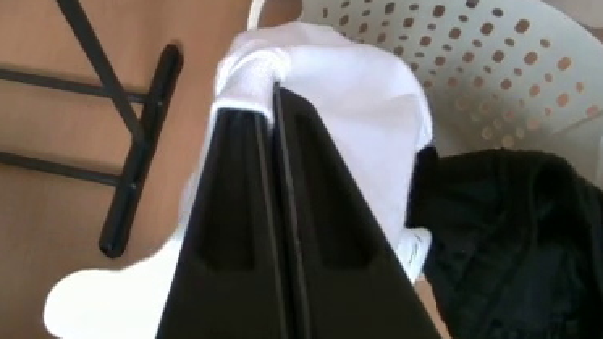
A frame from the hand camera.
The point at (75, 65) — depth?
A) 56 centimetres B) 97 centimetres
B
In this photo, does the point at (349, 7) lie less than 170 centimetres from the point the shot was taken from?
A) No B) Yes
B
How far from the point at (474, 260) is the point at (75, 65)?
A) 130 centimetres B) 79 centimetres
B
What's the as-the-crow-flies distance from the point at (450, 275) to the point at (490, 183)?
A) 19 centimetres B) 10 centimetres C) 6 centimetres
B
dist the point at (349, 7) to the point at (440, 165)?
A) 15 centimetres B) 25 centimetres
B
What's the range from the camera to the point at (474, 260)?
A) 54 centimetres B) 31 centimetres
A
